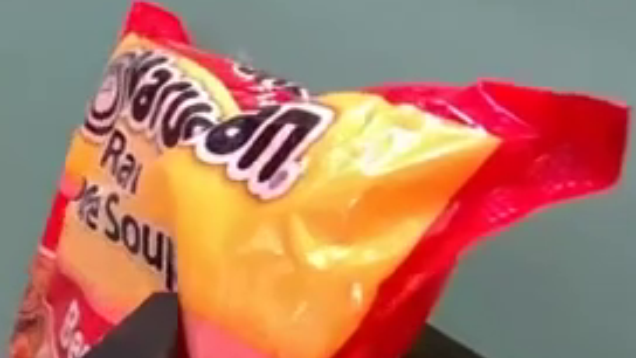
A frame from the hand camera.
From the look of it, the spot at pixel x=192, y=352 is 8.6 cm from the camera.
The 3D distance between the spot at pixel x=438, y=118 and the spot at pixel x=429, y=40 comes to 10.5 cm.
The spot at pixel x=106, y=291 sits deeper in the scene than the spot at pixel x=438, y=118, by 2.7 cm.
As for the spot at pixel x=218, y=188 and the spot at pixel x=613, y=80, the farther away is the spot at pixel x=613, y=80.
